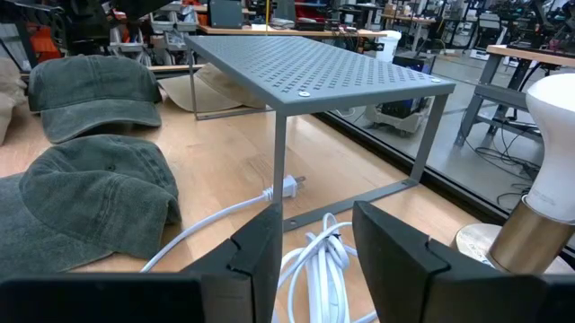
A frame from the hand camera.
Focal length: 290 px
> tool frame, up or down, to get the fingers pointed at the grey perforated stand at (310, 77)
up
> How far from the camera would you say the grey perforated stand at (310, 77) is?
about 0.292m
